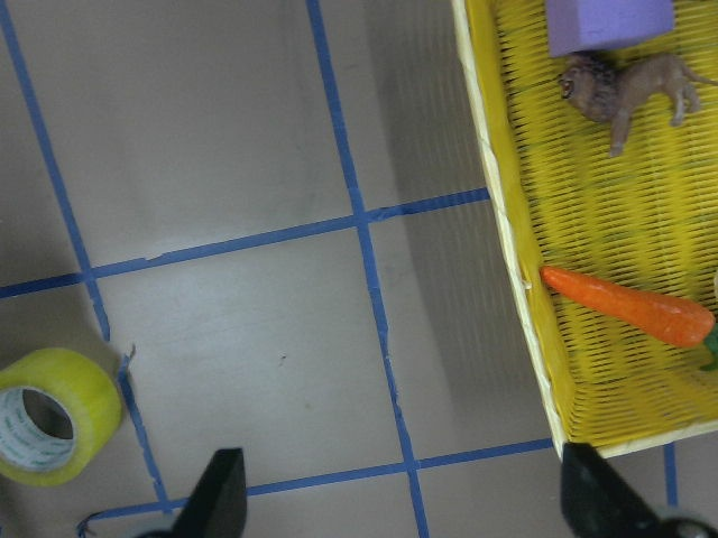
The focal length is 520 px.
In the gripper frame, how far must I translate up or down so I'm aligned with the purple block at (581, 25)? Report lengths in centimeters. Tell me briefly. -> The gripper should go 19.7 centimeters up.
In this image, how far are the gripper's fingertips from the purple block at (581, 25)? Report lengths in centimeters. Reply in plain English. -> Straight-line range from the fingertips to the purple block at (581, 25): 30.7 centimeters.
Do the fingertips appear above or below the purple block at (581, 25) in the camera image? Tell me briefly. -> In the camera image, the fingertips are below the purple block at (581, 25).
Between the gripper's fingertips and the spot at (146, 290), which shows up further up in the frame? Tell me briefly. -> The spot at (146, 290) is further up in the frame.
